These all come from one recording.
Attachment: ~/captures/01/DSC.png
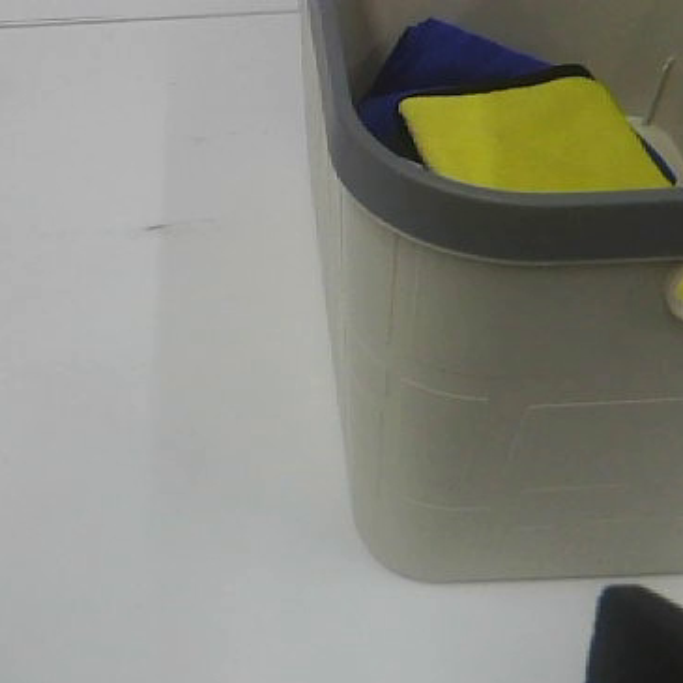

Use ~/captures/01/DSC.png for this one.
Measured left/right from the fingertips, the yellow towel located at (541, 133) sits 17 centimetres right.
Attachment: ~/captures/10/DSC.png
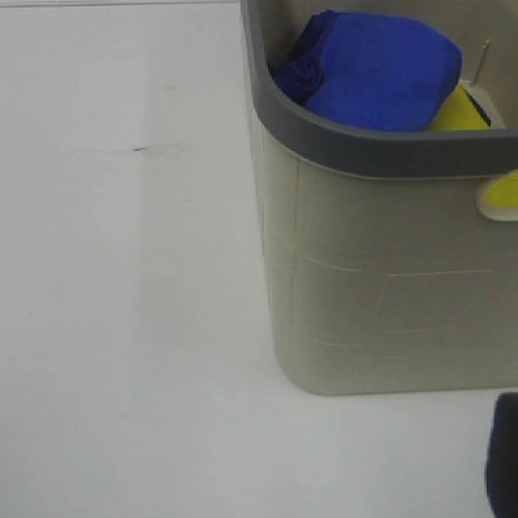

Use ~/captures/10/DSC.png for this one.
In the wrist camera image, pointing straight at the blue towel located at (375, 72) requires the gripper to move up.
